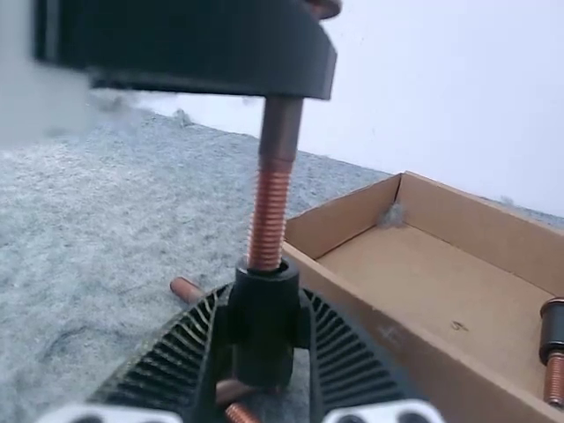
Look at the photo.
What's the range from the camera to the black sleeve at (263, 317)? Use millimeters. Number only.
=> 112
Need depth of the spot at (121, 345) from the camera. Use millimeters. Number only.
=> 197
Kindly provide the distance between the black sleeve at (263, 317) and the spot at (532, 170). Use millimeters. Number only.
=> 359
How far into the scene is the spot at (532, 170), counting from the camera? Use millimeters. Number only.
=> 371
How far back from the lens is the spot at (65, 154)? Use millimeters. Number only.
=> 405
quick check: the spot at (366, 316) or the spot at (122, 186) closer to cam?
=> spot at (366, 316)
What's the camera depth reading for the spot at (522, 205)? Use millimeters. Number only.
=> 387
